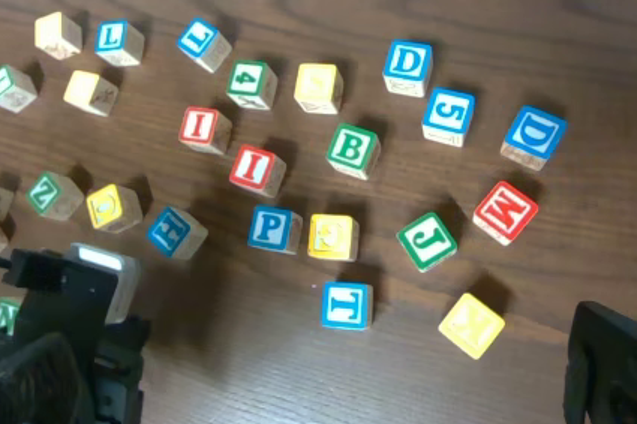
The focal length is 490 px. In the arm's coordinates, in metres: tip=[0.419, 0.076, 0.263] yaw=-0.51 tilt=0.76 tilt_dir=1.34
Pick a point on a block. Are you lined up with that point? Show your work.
Block: pixel (505, 213)
Going straight down, the gripper lands at: (405, 338)
Gap right in the picture ≈ 0.071 m
Gap up in the picture ≈ 0.078 m
Picture right, in the arm's axes = (cos(yaw), sin(yaw)) = (cos(-0.51), sin(-0.51)) = (0.873, -0.488)
Picture up, in the arm's axes = (-sin(yaw), cos(yaw)) = (0.488, 0.873)
Move = gap right × picture right + gap up × picture up = 0.071 × (0.873, -0.488) + 0.078 × (0.488, 0.873) = (0.100, 0.033) m
New position = tip + move = (0.419, 0.076) + (0.100, 0.033) = (0.519, 0.109) m
Distance to move = √(0.100² + 0.033²) = 0.105 m
Lined up (within 0.02 m)? 0.105 ≥ 0.02, so no
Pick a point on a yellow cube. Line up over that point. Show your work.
Yellow cube: pixel (471, 325)
Going straight down, the gripper lands at: (405, 338)
Gap right in the picture ≈ 0.043 m
Gap up in the picture ≈ 0.009 m
Picture right, in the arm's axes = (cos(yaw), sin(yaw)) = (cos(-0.51), sin(-0.51)) = (0.873, -0.488)
Picture up, in the arm's axes = (-sin(yaw), cos(yaw)) = (0.488, 0.873)
Move = gap right × picture right + gap up × picture up = 0.043 × (0.873, -0.488) + 0.009 × (0.488, 0.873) = (0.042, -0.013) m
New position = tip + move = (0.419, 0.076) + (0.042, -0.013) = (0.461, 0.063) m
Distance to move = √(0.042² + (-0.013)²) = 0.044 m
Lined up before the move (within 0.02 m)? 0.044 ≥ 0.02, so no
